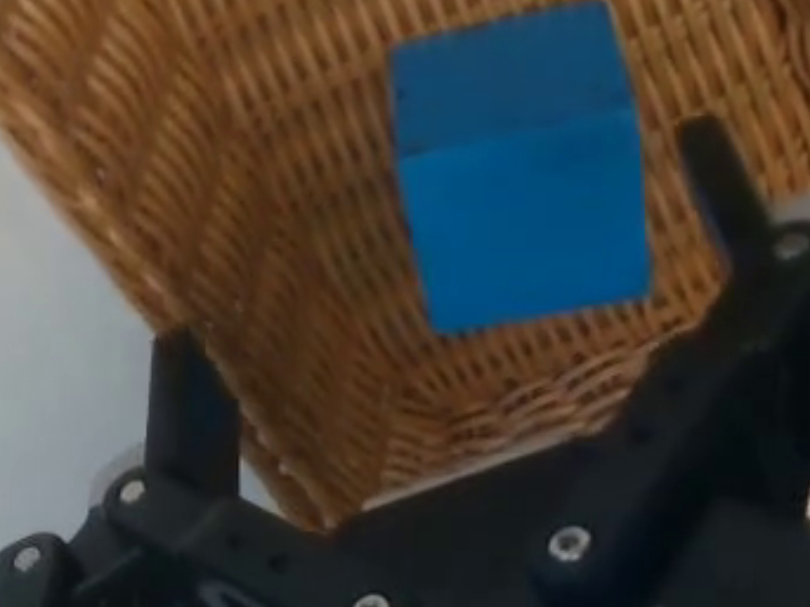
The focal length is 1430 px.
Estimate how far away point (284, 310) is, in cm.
37.6
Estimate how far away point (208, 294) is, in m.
0.350
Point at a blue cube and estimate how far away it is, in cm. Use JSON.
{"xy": [515, 128], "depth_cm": 30.3}
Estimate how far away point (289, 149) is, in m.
0.369
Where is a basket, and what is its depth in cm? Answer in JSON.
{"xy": [175, 36], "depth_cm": 34.6}
